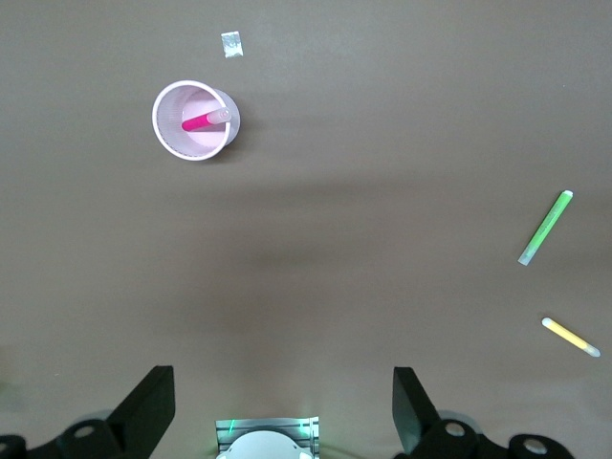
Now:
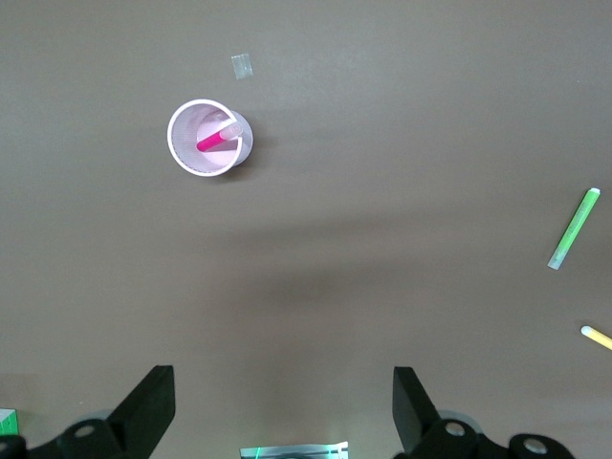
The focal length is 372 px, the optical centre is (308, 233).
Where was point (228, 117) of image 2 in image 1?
[215, 99]
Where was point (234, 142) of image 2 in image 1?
[222, 125]
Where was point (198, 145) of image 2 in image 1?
[183, 125]
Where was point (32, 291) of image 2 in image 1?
[6, 263]
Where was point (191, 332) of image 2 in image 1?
[171, 310]
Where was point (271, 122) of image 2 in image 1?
[259, 105]
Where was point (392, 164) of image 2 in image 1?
[378, 156]
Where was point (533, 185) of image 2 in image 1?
[511, 184]
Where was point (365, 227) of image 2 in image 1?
[348, 215]
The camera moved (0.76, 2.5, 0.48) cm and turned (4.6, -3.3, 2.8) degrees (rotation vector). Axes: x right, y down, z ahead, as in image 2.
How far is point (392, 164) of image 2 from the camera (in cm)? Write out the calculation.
Same point in image 1: (378, 156)
Lens distortion: small
With the camera's turn undone = (378, 156) rotated by (-4.6, 3.3, -2.8) degrees = (396, 182)
Shift in y = 182 - 164 = 18 px
Pixels from centre = 182 - 233 = -51 px
Depth = (focal length * move down - pixels from centre * move ahead) / shift = (372 * 2.5 - (-51) * 0.48) / 18 = (930 - (-24.48)) / 18 = 954.48 / 18 = 53.0 cm
